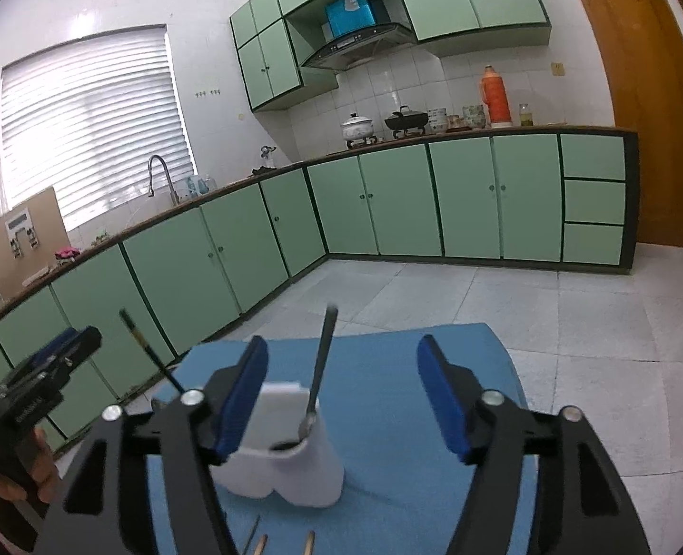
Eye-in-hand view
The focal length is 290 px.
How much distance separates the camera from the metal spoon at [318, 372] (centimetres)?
19.1 cm
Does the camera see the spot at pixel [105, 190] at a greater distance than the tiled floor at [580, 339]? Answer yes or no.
yes
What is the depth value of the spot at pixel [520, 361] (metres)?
0.900 m
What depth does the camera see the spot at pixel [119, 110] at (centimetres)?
129.7 cm
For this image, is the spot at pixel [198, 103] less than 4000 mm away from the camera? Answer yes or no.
yes
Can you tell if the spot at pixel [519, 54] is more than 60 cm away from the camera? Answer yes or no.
yes
